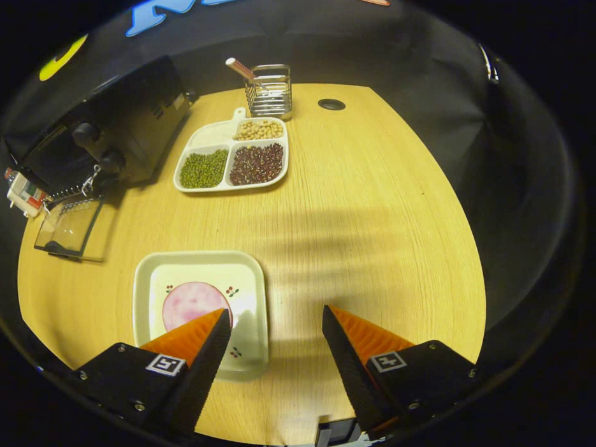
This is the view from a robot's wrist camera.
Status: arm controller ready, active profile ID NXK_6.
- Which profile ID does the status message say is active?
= The active profile ID is NXK_6.
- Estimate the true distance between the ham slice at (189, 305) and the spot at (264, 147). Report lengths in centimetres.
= 24.3
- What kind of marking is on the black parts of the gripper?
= Black and white square markers
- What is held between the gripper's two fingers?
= Nothing, the gripper is open
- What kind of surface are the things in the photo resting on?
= They are resting on a light wood-coloured tabletop.
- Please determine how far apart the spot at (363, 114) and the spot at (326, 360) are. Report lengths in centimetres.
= 44.7
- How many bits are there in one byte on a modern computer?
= Eight bits
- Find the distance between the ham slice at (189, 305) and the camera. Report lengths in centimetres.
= 17.2
